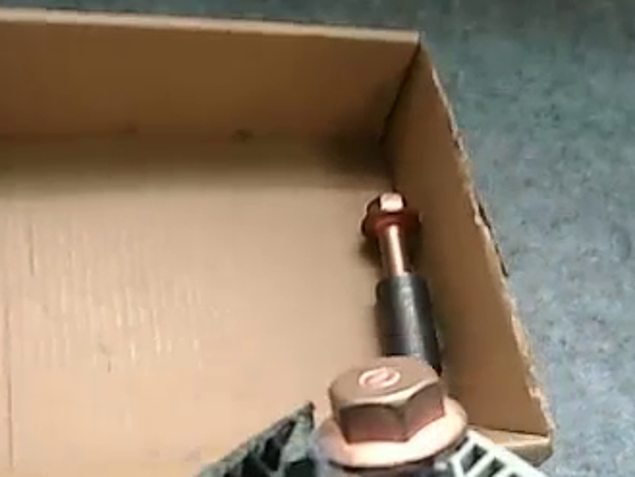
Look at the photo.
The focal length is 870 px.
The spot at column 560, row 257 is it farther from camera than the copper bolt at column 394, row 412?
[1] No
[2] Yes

[2]

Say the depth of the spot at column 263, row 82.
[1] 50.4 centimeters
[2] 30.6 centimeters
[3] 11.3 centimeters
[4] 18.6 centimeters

[2]

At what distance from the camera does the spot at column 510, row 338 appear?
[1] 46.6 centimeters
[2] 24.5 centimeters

[2]

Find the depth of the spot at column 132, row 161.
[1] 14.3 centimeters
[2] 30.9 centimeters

[2]

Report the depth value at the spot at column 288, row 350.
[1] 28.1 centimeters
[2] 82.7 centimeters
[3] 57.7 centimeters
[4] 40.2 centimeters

[1]

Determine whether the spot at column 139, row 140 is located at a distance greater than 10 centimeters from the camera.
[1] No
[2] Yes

[2]

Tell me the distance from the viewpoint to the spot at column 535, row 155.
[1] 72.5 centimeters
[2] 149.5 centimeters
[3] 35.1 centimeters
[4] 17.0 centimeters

[3]

